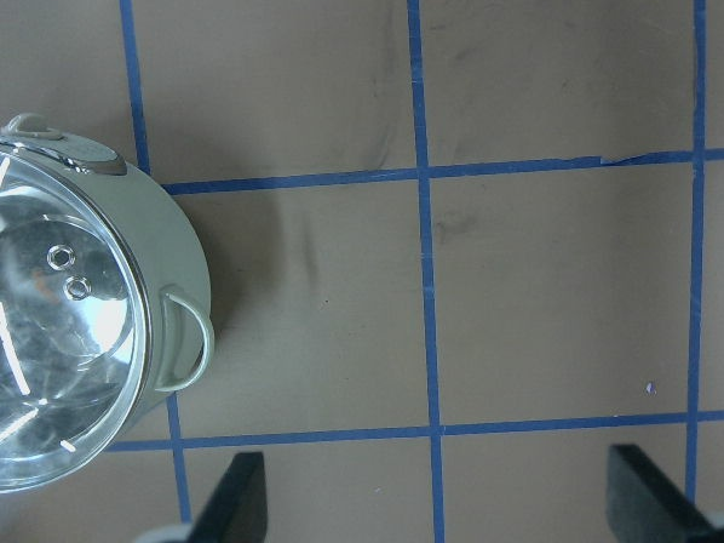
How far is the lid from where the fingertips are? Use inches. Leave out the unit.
15.4
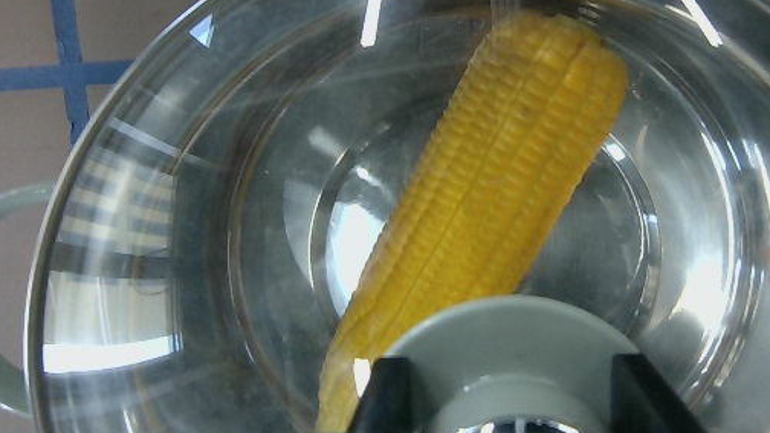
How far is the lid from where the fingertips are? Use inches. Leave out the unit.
4.9
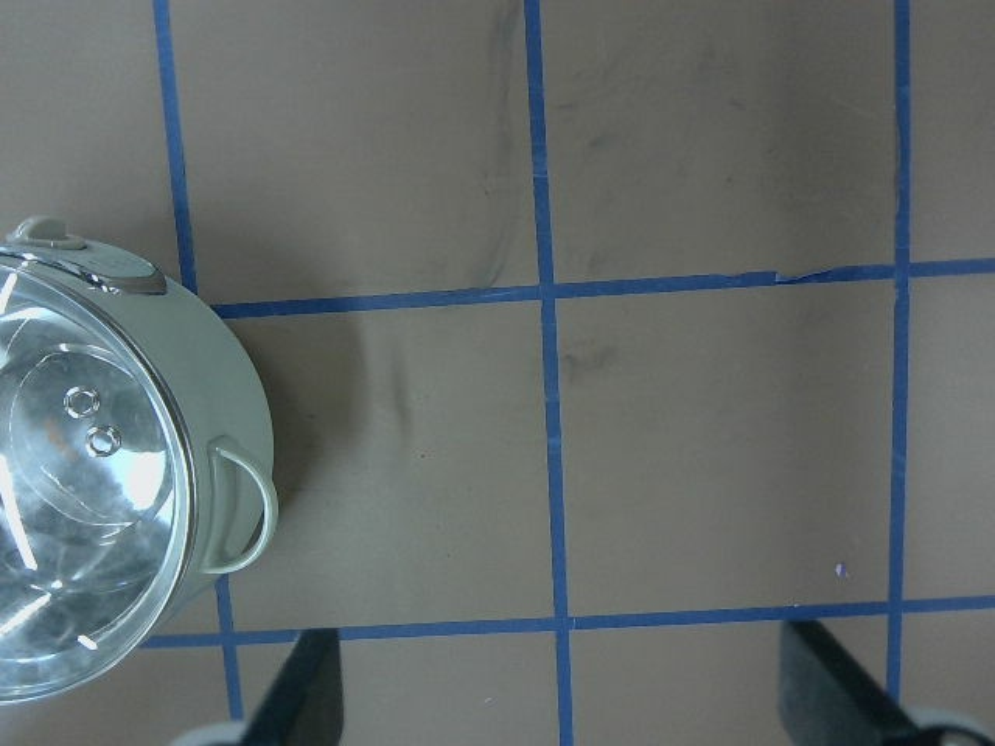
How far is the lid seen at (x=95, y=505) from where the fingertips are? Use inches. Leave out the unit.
15.5
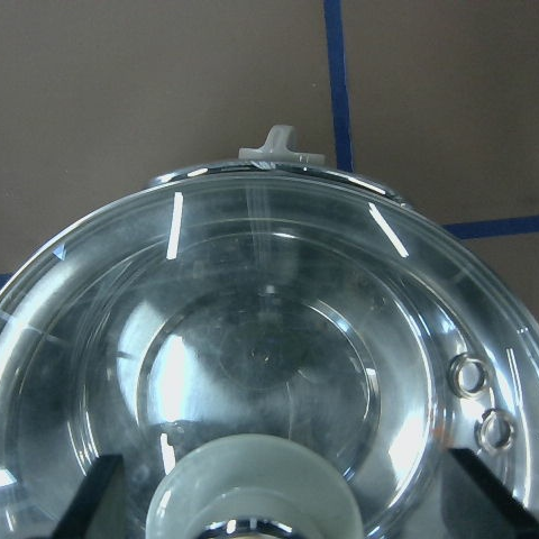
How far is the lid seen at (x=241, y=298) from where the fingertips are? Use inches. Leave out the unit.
4.6
